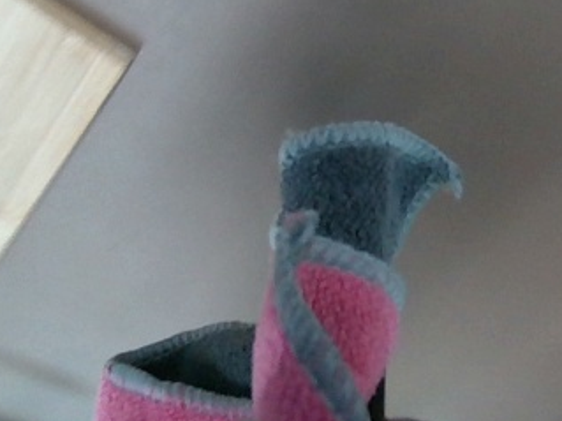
Is the cloth at (332, 367) less than 200 mm from the camera?
Yes.

Which one is more distant from the lens: pixel (471, 229) or pixel (120, 326)?
Pixel (120, 326).

Find the distance between pixel (263, 76) and the camera. Give it in millimeters.
About 454 mm.

how far away is pixel (242, 94) from the camera in this shot
Give it in millimeters.
About 468 mm.

